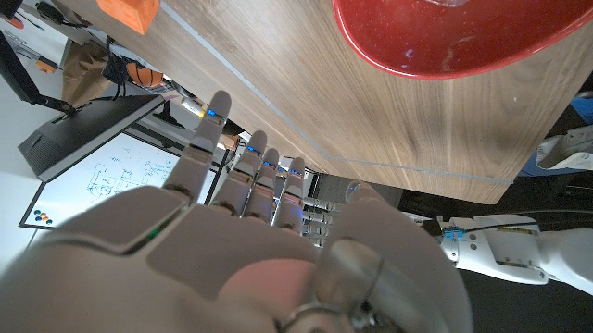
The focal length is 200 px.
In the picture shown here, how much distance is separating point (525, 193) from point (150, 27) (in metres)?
1.943

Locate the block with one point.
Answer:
[130,11]

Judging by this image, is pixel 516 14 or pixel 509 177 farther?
pixel 509 177

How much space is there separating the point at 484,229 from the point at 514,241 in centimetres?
3.5

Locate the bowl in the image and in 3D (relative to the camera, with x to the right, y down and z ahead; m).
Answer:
(455, 42), at (0.148, -0.109, 0.186)

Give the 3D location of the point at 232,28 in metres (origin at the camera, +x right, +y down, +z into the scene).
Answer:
(-0.092, -0.202, 0.312)

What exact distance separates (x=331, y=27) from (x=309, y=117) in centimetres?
24.2

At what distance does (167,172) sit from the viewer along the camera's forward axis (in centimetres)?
196.7

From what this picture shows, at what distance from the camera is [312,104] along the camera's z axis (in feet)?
1.426

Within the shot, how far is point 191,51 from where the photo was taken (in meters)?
0.405

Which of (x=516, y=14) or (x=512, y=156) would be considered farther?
(x=512, y=156)

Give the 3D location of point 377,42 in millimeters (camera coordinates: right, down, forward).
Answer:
(85, -119, 205)

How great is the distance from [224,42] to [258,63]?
0.061 metres

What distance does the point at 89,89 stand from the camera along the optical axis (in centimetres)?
116.5

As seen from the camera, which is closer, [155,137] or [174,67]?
[174,67]

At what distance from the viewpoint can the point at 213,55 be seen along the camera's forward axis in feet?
1.284

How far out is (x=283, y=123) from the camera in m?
0.584

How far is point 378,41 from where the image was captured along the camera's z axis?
0.671 ft

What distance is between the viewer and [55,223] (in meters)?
1.452
